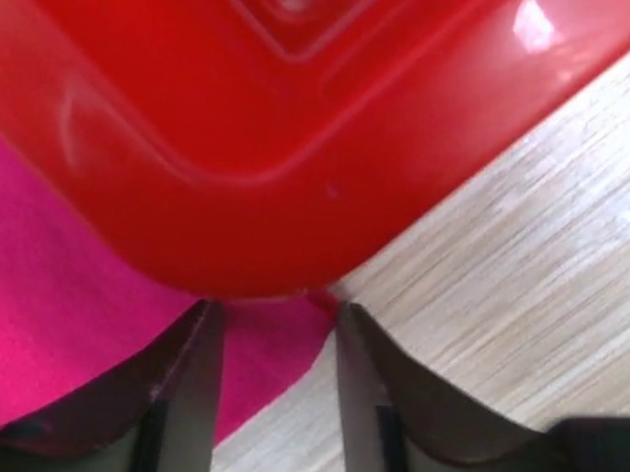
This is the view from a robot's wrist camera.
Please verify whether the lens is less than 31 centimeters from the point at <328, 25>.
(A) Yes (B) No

(A)

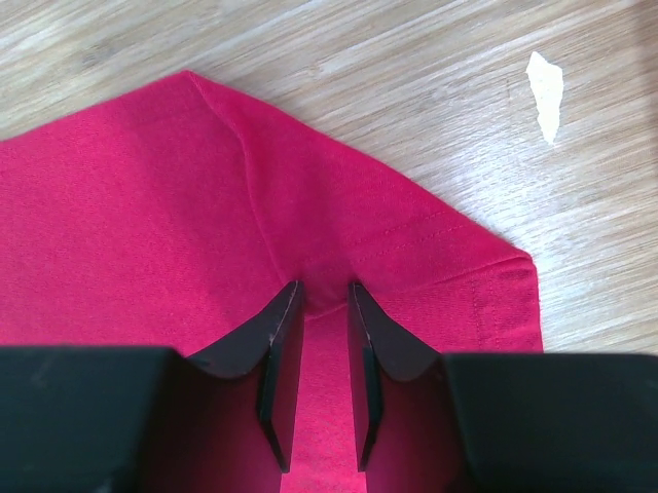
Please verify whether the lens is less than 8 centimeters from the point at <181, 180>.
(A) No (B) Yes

(A)

